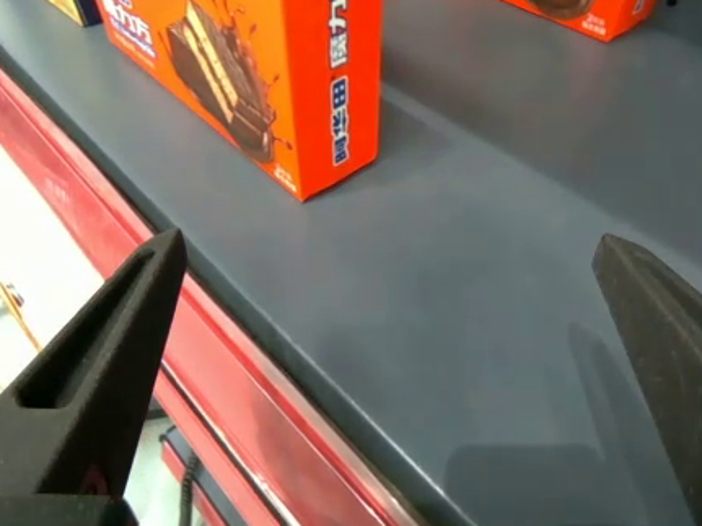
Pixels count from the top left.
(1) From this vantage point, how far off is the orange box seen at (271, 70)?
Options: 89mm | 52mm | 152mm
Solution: 152mm
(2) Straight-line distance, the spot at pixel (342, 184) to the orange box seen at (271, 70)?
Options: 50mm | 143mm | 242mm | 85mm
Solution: 50mm
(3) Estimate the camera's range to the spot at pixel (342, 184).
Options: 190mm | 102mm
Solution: 190mm
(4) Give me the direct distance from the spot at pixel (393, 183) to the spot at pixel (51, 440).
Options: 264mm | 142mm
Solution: 142mm
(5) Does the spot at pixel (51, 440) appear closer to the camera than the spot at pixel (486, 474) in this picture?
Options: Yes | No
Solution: Yes
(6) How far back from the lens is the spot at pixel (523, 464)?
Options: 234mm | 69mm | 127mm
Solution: 127mm
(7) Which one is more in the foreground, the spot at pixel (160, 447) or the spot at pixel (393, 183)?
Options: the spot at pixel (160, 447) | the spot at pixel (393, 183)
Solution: the spot at pixel (393, 183)
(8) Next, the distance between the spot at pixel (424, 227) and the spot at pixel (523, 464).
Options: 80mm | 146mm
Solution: 80mm
